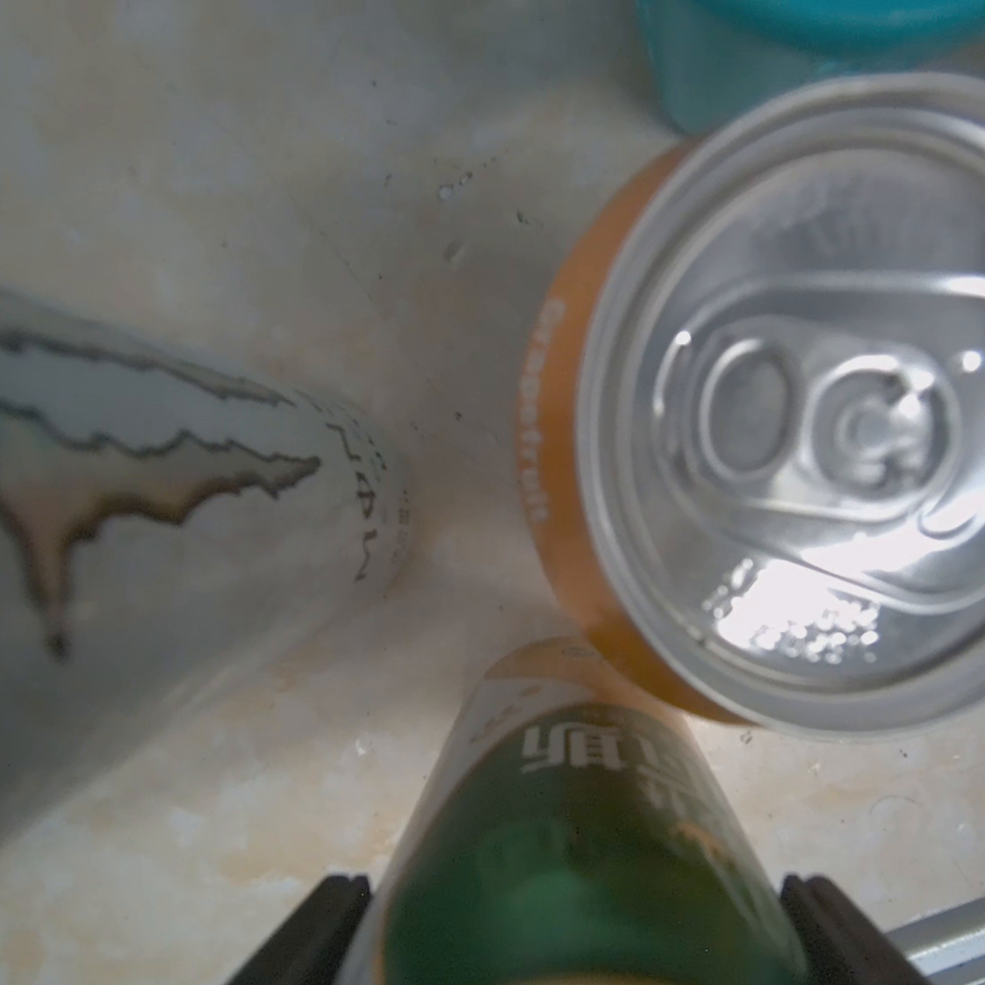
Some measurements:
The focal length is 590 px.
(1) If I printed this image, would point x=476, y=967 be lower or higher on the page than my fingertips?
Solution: lower
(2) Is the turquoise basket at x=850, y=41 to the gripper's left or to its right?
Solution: right
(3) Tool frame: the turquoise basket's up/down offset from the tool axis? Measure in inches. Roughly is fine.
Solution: 4 inches up
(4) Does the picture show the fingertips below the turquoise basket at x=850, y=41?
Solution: yes
